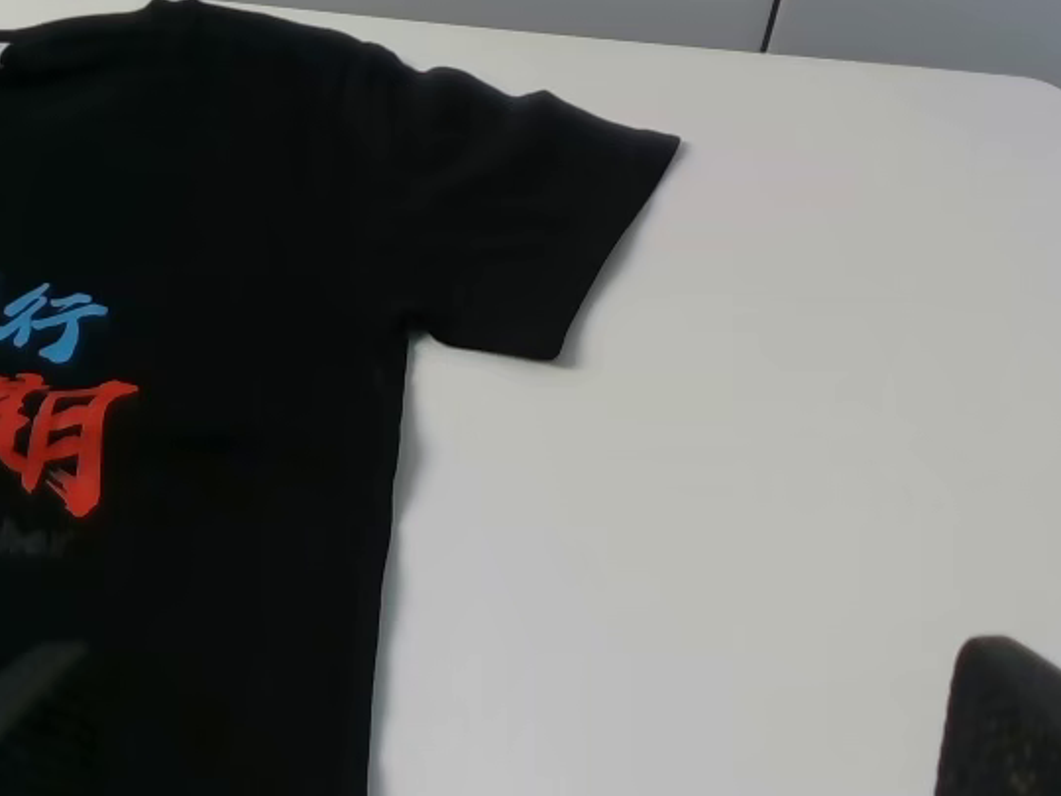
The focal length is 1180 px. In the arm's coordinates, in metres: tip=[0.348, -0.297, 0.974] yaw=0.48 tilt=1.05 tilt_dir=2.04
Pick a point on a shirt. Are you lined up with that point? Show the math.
Shirt: pixel (492, 223)
Going straight down, the gripper lands: below the image
Gap right in the image: about 0.009 m
Gap up in the image: about 0.345 m
Image right, in the arm's axes = (cos(yaw), sin(yaw)) = (cos(0.48), sin(0.48)) = (0.887, 0.462)
Image up, in the arm's axes = (-sin(yaw), cos(yaw)) = (-0.462, 0.887)
Move = gap right * image right + gap up * image up = 0.009 * (0.887, 0.462) + 0.345 * (-0.462, 0.887) = (-0.151, 0.310) m
New position = tip + move = (0.348, -0.297) + (-0.151, 0.310) = (0.197, 0.013) m
Length of the move = sqrt((-0.151)^2 + 0.310^2) = 0.345 m
Lined up (within 0.02 m)? 0.345 >= 0.02, so no
